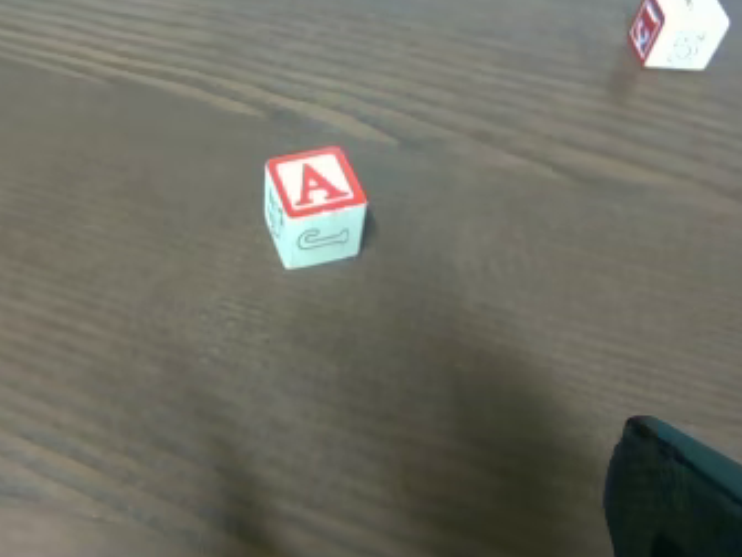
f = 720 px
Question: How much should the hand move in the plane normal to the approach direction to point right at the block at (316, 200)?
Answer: Right by 1.5 cm; down by 3.9 cm.

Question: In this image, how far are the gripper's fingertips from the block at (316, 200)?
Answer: 16.2 cm.

